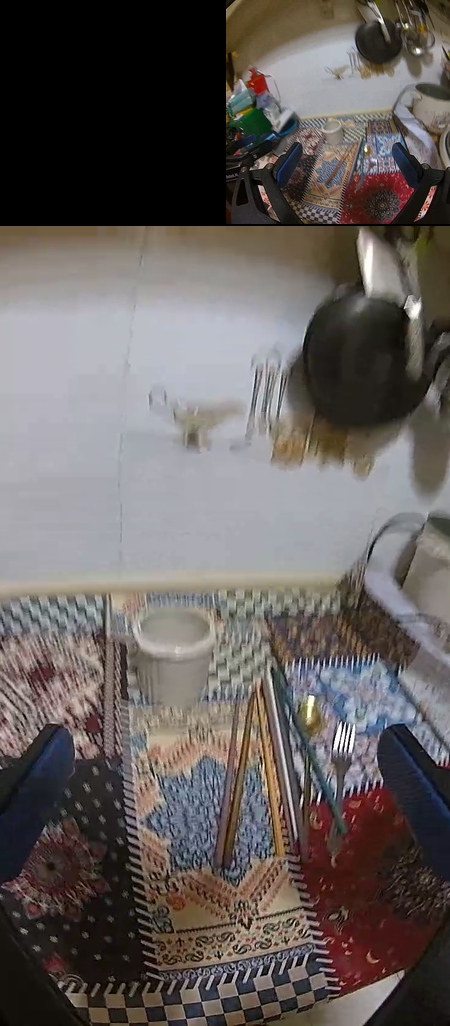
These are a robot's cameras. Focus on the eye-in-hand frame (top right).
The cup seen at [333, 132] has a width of 8.4 centimetres.
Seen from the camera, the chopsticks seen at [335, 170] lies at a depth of 36.7 centimetres.
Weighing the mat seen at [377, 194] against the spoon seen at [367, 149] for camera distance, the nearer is the mat.
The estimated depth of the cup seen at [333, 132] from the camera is 43.8 centimetres.
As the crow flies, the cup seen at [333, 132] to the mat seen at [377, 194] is 29.9 centimetres.
